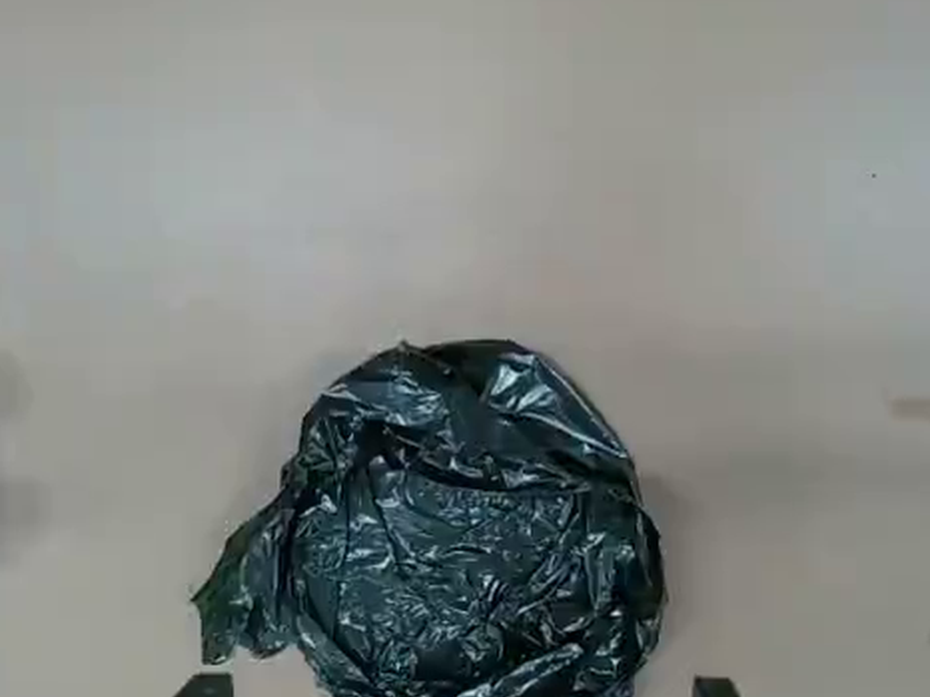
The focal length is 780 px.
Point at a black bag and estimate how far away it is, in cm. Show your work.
Location: (454, 552)
Opposite edges: (288, 463), (646, 654)
Apparent span = √((646 - 288)² + (654 - 463)²) = 406 px
Physical span ≈ 33.0 cm
Distance from the camera = focal length × physical span / apparent span = 780 × 33.0 / 406 = 63.4 cm
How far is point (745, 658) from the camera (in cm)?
68.9
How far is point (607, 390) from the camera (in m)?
0.638
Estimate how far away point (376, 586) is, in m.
0.673
